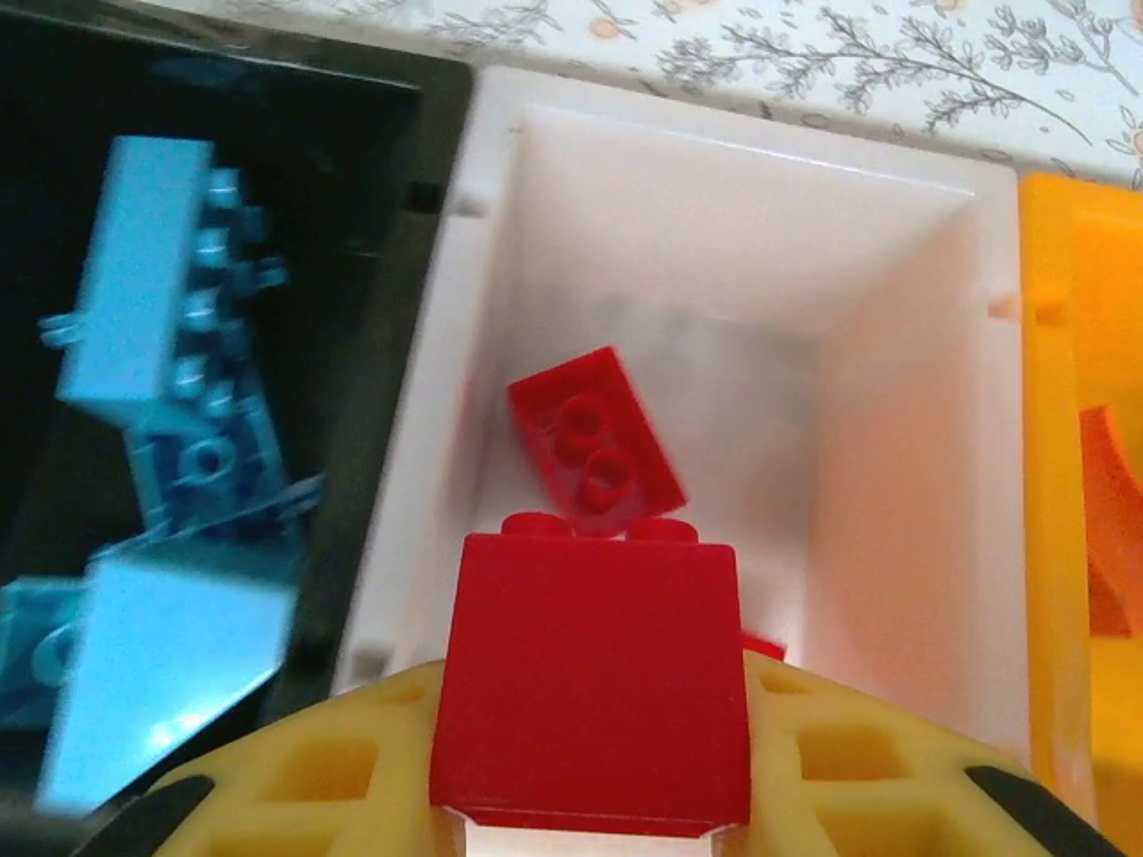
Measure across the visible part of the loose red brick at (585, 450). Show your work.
Physical size ≈ 3.2 cm
Edges: (538, 474), (646, 421)
Size in the image = √((646 - 538)² + (474 - 421)²) = 120 px
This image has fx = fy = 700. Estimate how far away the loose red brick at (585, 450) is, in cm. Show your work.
Depth = focal length × physical size / size in the image = 700 × 3.2 / 120 = 18.7 cm
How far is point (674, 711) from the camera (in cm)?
6.9
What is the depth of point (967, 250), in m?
0.151
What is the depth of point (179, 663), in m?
0.132
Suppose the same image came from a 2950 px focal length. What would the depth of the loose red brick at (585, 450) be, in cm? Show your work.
Depth = focal length × physical size / size in the image = 2950 × 3.2 / 120 = 78.7 cm
